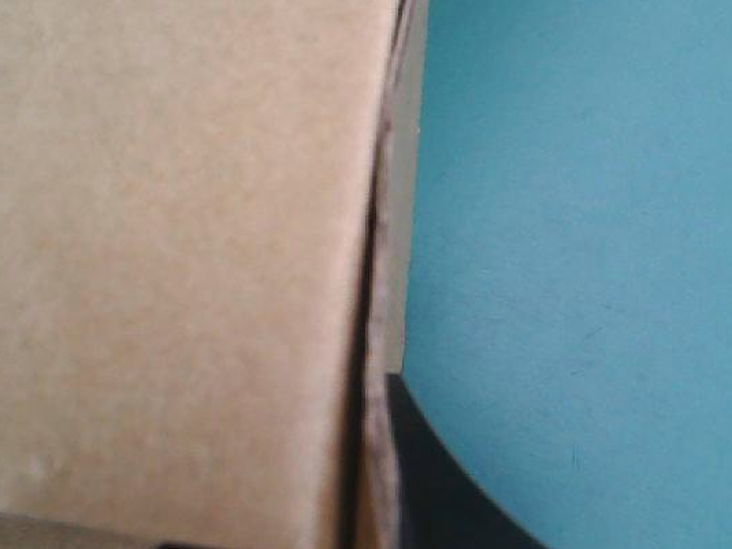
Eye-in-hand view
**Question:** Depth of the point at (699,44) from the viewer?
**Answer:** 266 mm

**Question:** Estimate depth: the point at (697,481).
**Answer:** 235 mm

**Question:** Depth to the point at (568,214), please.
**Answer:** 259 mm

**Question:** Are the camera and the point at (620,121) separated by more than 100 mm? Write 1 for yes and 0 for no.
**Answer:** 1

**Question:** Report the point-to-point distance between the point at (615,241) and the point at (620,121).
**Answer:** 48 mm

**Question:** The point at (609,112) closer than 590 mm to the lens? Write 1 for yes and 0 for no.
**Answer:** 1

